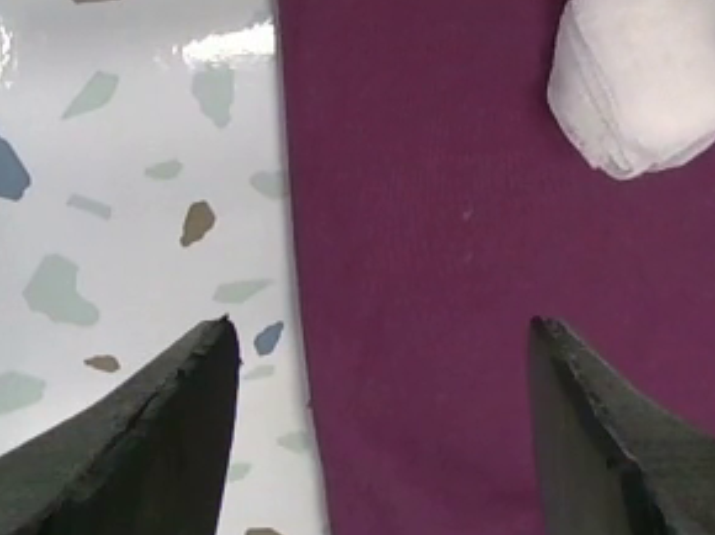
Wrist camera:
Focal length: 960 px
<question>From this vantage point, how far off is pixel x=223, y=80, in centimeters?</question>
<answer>22.7 centimeters.</answer>
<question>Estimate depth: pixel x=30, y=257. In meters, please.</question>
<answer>0.237 meters.</answer>
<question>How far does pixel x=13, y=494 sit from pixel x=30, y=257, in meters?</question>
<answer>0.159 meters.</answer>
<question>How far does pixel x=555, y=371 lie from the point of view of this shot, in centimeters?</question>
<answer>11.9 centimeters.</answer>
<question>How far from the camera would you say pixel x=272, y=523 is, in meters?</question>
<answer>0.300 meters.</answer>
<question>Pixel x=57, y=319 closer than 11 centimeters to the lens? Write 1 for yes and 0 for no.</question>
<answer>0</answer>
